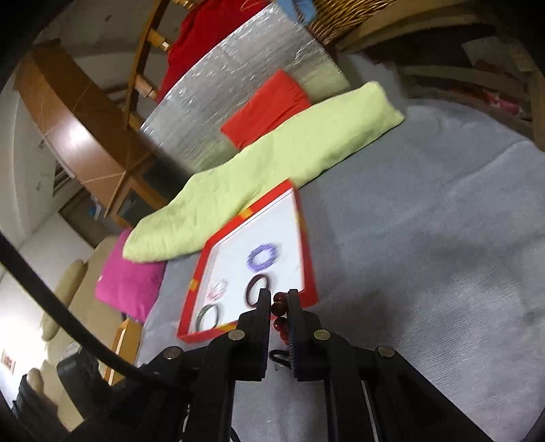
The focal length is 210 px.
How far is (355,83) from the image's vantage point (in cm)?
69.5

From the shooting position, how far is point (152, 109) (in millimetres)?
881

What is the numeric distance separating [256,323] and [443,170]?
285 mm

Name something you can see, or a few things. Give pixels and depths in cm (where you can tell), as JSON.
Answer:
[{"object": "red bead bracelet", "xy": [279, 305]}, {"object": "magenta pillow", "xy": [129, 282], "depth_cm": 59.6}, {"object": "red tray", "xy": [308, 268], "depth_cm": 23.9}]

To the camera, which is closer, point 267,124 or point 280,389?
point 280,389

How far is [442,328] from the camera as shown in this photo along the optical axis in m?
0.114

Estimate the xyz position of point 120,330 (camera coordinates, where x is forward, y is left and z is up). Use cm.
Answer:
(60.0, 62.0, -36.3)

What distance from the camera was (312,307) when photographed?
21.9 cm

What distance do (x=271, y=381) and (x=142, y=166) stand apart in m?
1.160

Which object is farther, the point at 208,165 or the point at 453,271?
the point at 208,165

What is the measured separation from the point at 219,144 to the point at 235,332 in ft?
3.468

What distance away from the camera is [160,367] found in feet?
0.183

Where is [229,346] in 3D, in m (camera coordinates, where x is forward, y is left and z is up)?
(0.071, 0.018, -0.041)

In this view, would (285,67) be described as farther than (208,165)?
No

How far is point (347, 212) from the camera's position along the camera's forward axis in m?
0.281

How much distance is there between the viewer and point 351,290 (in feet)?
0.658

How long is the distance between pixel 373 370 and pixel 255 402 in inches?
7.11

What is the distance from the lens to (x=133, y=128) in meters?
0.913
